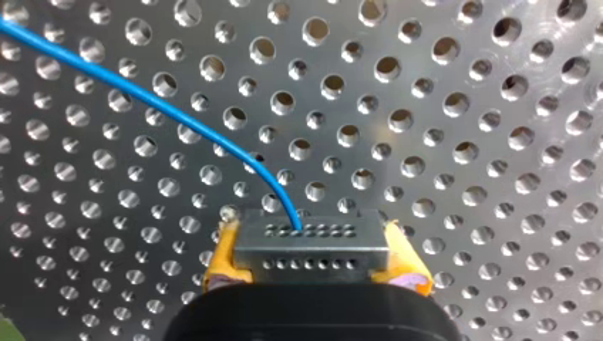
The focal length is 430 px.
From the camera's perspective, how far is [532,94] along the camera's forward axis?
0.500 feet

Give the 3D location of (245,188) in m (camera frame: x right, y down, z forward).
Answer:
(-0.025, 0.002, 0.184)

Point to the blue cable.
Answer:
[164, 107]

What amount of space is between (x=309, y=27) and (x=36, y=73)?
4.15 inches

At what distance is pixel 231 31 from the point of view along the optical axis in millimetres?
153

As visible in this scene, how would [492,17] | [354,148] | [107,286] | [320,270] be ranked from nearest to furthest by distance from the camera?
[320,270]
[492,17]
[354,148]
[107,286]

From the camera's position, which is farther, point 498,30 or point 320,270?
point 498,30

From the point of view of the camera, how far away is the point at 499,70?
14.9 centimetres

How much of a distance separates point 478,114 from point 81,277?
7.73 inches

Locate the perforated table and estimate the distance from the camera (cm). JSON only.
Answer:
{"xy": [461, 107], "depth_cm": 15.9}

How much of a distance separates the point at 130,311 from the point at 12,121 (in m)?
0.107

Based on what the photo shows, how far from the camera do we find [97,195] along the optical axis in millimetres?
189

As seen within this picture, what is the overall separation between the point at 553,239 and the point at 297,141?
0.116 meters

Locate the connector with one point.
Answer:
(310, 239)

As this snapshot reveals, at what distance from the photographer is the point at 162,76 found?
0.164 m

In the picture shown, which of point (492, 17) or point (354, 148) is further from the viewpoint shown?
point (354, 148)

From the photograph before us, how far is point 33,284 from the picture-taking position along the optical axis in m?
0.218

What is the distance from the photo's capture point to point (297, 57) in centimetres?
15.3

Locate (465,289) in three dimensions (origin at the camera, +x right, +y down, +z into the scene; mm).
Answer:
(75, 50, 200)

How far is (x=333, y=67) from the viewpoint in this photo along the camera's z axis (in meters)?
0.154
